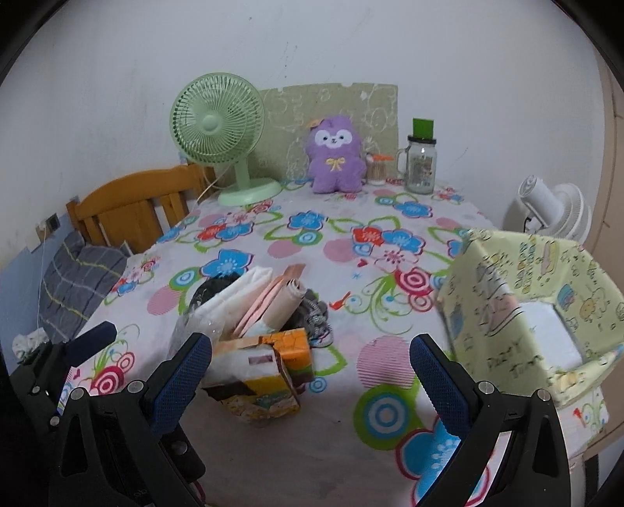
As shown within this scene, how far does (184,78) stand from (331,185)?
590mm

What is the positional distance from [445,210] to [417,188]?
10.3 centimetres

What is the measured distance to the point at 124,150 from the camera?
24.59 inches

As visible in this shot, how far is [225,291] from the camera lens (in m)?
0.19

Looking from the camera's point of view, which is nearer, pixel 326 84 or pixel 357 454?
pixel 357 454

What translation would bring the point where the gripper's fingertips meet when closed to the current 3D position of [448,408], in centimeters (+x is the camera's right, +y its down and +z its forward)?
(5.0, 1.6, -6.3)

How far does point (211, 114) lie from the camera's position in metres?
0.38

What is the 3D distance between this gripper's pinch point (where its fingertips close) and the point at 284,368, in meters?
0.04

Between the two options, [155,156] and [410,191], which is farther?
[155,156]

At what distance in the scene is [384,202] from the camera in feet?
1.60

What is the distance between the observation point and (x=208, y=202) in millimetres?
597

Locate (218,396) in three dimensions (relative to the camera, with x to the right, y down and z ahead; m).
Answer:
(-0.058, 0.081, 0.128)

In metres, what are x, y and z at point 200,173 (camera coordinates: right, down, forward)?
(-0.336, -0.288, 0.644)

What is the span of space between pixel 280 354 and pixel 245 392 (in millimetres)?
35

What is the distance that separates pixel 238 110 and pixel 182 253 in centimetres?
29.8

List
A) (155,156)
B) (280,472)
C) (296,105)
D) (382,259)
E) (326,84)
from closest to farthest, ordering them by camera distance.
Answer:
(280,472) → (382,259) → (326,84) → (296,105) → (155,156)

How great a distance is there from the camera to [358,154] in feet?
1.76

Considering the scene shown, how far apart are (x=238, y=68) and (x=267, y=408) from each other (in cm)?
76.4

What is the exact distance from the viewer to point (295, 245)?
369mm

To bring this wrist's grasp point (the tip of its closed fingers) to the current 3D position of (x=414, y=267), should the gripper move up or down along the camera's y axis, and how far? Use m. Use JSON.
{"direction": "up", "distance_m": 0.036}

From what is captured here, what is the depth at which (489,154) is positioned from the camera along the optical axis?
0.54 m

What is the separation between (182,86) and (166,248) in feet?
1.79

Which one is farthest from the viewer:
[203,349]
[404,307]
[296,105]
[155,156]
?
[155,156]

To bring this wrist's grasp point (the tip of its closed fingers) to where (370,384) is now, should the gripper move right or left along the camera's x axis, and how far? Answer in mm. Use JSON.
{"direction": "right", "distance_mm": 49}

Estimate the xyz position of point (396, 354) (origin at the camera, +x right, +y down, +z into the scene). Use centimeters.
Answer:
(7.9, 7.9, 20.0)

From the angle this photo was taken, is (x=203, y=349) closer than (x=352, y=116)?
Yes

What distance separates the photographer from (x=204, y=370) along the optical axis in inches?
3.83
